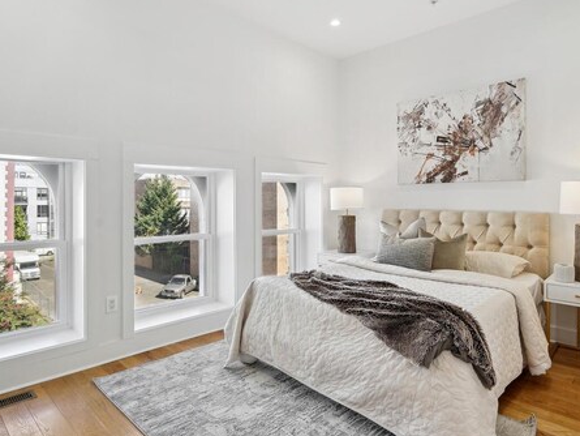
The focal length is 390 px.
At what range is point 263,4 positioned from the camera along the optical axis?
3.30 metres

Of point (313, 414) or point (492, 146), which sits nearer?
point (313, 414)

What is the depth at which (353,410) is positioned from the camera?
2.10m

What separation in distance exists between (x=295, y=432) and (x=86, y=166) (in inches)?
83.6

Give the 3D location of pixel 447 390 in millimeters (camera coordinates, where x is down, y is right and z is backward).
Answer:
(760, 693, -1790)

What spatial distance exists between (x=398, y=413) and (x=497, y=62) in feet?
10.2

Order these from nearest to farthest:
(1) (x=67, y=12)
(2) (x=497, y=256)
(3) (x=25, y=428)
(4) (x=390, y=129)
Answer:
(3) (x=25, y=428)
(1) (x=67, y=12)
(2) (x=497, y=256)
(4) (x=390, y=129)

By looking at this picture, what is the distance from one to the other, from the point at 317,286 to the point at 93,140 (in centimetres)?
184

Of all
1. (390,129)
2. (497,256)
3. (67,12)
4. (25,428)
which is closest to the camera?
(25,428)

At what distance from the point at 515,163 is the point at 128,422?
3454mm

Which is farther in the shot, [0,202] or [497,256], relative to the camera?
[497,256]

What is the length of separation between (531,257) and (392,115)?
1.90 meters

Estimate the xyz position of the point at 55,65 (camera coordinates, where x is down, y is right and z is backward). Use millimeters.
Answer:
(-1003, -1550, -2435)

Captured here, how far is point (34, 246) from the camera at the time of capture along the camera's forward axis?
8.58 feet

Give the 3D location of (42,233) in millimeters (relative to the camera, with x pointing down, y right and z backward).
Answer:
(105, -1785, -2706)

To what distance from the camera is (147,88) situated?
2905 millimetres

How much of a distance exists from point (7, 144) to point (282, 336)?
205 cm

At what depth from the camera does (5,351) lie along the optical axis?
2.46m

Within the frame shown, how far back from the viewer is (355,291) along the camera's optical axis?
2394mm

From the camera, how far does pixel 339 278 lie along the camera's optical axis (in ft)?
8.89

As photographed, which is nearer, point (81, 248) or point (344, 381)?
point (344, 381)

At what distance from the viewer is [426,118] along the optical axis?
12.8ft

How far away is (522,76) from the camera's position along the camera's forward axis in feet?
11.0
